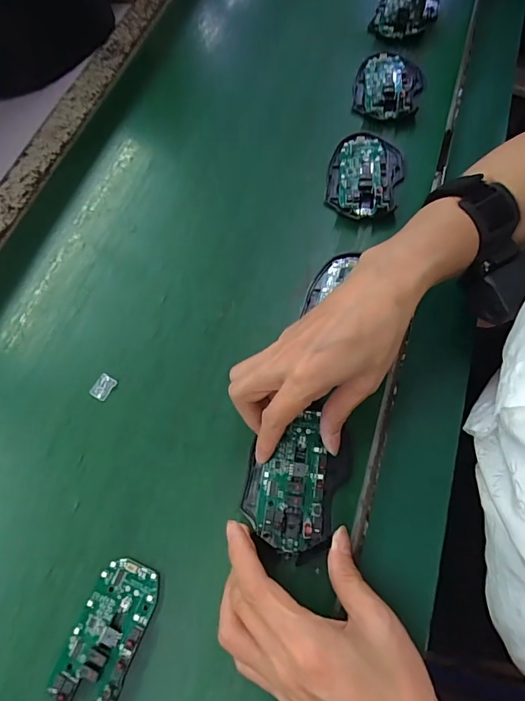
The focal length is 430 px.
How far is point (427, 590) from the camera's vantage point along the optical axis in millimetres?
284

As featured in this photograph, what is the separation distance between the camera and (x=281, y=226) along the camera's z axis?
43.6 cm

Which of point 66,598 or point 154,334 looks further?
point 154,334

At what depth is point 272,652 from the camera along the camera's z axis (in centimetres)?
23.6

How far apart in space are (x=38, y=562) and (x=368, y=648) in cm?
23.2

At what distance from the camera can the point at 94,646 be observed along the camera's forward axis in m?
0.280

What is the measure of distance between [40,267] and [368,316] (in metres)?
0.319

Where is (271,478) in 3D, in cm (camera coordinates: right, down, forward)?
(0.7, 9.2, 31.1)

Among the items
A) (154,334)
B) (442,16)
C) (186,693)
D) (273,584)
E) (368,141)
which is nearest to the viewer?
(273,584)

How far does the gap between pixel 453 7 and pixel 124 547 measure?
0.683 metres

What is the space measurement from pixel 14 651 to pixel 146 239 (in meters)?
0.346

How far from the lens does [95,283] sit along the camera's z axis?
401 millimetres

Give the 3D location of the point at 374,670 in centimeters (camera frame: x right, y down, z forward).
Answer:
(5.7, 16.4, 21.9)

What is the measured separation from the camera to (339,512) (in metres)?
0.307

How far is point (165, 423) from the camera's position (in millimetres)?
347

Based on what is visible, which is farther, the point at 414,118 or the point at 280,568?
the point at 414,118

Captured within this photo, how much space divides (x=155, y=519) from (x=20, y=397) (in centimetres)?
16.1

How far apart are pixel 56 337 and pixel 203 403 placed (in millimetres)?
147

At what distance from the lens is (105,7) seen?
1.743 feet

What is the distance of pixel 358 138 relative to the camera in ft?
1.479

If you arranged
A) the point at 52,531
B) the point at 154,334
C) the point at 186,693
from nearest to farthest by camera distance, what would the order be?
the point at 186,693
the point at 52,531
the point at 154,334

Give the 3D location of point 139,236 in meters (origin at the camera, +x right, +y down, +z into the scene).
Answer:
(-0.123, -0.114, 0.429)

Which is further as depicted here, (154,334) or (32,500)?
(154,334)
